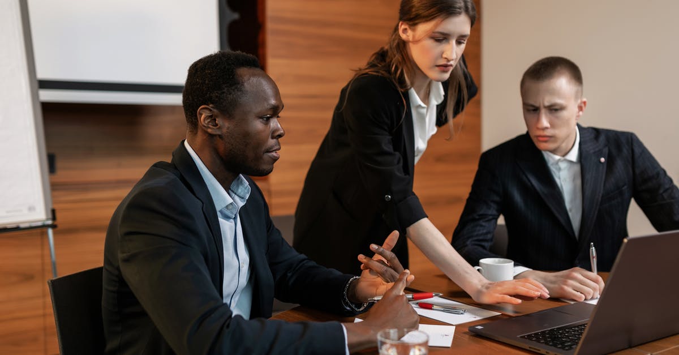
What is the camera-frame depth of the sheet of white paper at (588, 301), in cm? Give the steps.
Edge pixels: (563, 301), (598, 300)
Physical size parallel to the image plane ≈ 8.2 cm
Size in the image = sqrt((598 - 563)^2 + (301 - 300)^2) = 35 px
Focal length ≈ 600 px
Depth = focal length * physical size / size in the image = 600 * 8.2 / 35 = 140.6 cm
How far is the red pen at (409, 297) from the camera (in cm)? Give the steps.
Edge pixels: (368, 301), (442, 294)
Physical size parallel to the image plane ≈ 17.0 cm
Size in the image = sqrt((442 - 368)^2 + (301 - 294)^2) = 74 px
Depth = focal length * physical size / size in the image = 600 * 17.0 / 74 = 137.8 cm
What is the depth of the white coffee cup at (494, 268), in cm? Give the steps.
Edge pixels: (474, 268), (514, 268)
Physical size parallel to the image plane ≈ 9.7 cm
Size in the image = 514 - 474 = 40 px
Depth = focal length * physical size / size in the image = 600 * 9.7 / 40 = 145.5 cm
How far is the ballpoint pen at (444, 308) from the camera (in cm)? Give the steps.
Edge pixels: (416, 304), (465, 312)
Physical size parallel to the image plane ≈ 11.3 cm
Size in the image = sqrt((465 - 416)^2 + (312 - 304)^2) = 50 px
Depth = focal length * physical size / size in the image = 600 * 11.3 / 50 = 135.6 cm
